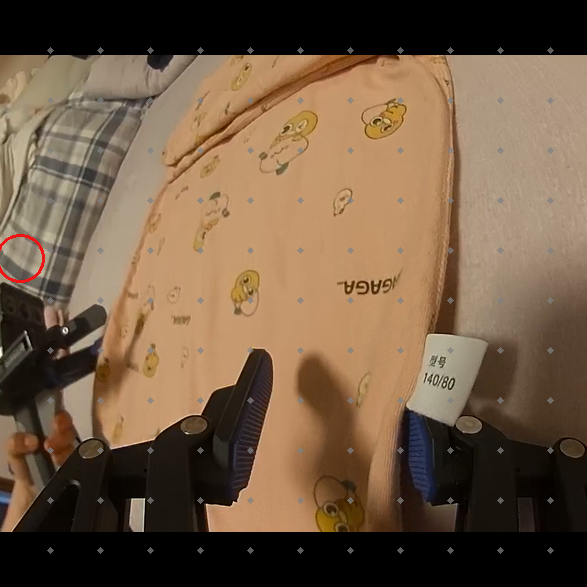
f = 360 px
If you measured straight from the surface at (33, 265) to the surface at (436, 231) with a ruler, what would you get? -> 80 cm
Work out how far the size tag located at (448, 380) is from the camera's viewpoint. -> 8 cm
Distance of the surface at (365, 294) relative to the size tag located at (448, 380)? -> 5 cm
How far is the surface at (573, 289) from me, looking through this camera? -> 7 cm
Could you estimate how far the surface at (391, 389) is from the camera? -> 10 cm
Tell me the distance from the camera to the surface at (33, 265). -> 62 cm
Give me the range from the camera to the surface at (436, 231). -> 10 cm
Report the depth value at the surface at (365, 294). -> 12 cm
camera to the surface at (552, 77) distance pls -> 8 cm
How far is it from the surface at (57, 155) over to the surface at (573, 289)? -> 93 cm
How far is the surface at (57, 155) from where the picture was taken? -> 67 cm
